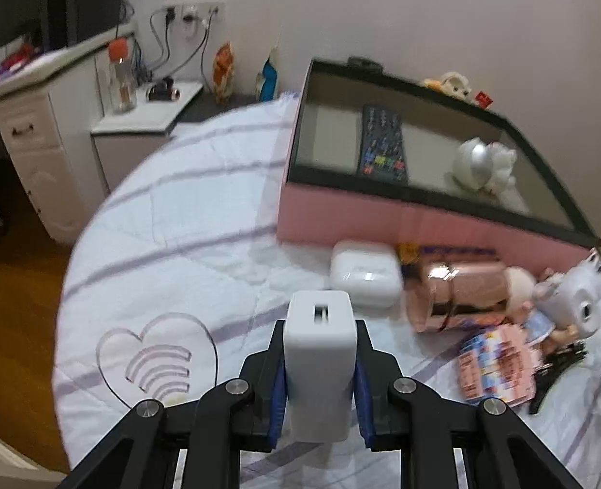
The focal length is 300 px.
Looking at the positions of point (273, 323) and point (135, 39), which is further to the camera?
point (135, 39)

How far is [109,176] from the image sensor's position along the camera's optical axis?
90.7 centimetres

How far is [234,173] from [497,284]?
0.20 meters

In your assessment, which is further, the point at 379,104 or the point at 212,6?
the point at 212,6

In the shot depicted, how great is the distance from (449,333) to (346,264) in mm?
78

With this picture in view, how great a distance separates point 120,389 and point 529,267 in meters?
0.30

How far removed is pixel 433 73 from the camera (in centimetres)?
95.2

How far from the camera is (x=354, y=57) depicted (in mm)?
921

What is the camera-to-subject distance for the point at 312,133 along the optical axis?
0.929ft

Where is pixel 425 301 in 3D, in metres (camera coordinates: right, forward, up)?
(0.067, 0.147, -0.030)

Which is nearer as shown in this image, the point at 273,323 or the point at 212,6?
the point at 273,323

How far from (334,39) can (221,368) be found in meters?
1.12

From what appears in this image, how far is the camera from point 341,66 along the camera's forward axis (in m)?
0.31

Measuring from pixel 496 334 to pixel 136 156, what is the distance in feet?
3.36

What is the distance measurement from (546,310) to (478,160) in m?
0.15

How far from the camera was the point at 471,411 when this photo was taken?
0.06 metres

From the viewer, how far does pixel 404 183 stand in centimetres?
15.9

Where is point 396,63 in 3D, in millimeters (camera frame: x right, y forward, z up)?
(355, 942, 694)

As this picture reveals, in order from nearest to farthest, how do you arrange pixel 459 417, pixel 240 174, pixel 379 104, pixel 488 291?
pixel 459 417 → pixel 488 291 → pixel 240 174 → pixel 379 104

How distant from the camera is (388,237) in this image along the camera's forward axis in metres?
0.18

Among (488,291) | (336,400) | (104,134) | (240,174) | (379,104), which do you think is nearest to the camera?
(336,400)

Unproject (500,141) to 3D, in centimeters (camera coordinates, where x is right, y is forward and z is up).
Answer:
(27.8, 33.3, 14.8)

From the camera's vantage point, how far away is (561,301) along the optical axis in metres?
0.14
